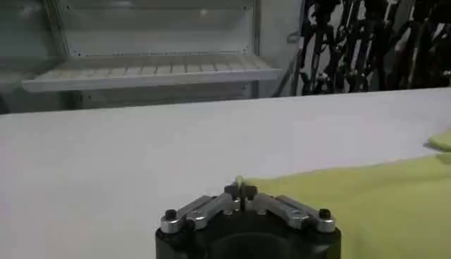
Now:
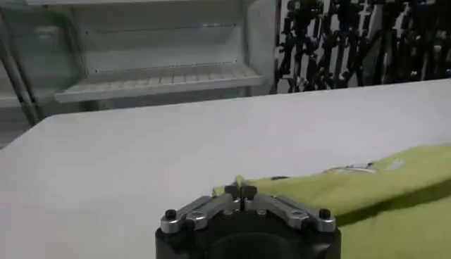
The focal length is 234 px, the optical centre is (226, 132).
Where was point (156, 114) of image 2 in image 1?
[152, 119]
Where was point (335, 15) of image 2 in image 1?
[363, 2]
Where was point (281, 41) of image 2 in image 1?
[296, 29]
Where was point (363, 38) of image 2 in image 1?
[388, 30]
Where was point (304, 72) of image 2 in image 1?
[323, 66]
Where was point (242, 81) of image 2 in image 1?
[252, 74]
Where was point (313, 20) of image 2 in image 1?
[340, 6]
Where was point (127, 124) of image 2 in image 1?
[107, 136]
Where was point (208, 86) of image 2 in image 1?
[214, 79]
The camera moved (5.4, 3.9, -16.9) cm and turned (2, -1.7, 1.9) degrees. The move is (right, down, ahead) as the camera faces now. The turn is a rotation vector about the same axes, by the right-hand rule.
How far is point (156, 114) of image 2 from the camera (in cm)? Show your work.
Match in image 1: (152, 119)
Lens distortion: small
Without the rotation = (152, 119) rotated by (-2, 1.7, -1.9) degrees = (159, 130)
Shift in y = 130 - 114 = 16 px
Pixels from centre = 130 - 132 = -2 px
Depth = (focal length * move down - pixels from centre * move ahead) / shift = (234 * 3.9 - (-2) * (-16.9)) / 16 = (912.6 - 33.8) / 16 = 878.8 / 16 = 54.9 cm
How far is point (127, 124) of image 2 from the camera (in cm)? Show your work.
Match in image 1: (107, 136)
Lens distortion: small
Without the rotation = (107, 136) rotated by (-2, 1.7, -1.9) degrees = (116, 148)
Shift in y = 148 - 124 = 24 px
Pixels from centre = 148 - 132 = 16 px
Depth = (focal length * move down - pixels from centre * move ahead) / shift = (234 * 3.9 - 16 * (-16.9)) / 24 = (912.6 - (-270.4)) / 24 = 1183 / 24 = 49.3 cm
